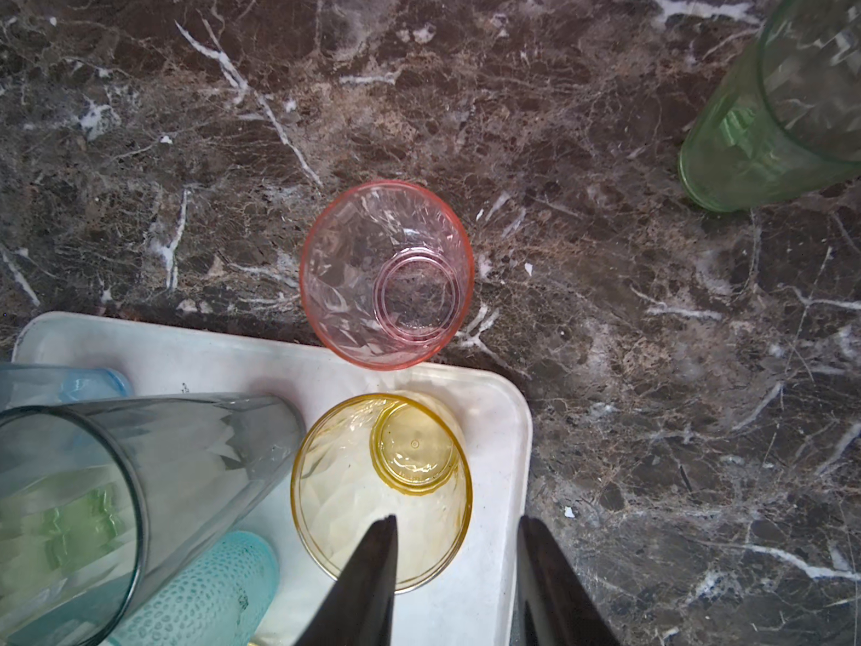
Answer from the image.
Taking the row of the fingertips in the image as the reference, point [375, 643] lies below it.
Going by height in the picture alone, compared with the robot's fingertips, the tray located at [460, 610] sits lower.
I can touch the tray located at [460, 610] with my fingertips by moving 0 inches right, 7 inches down and 3 inches forward.
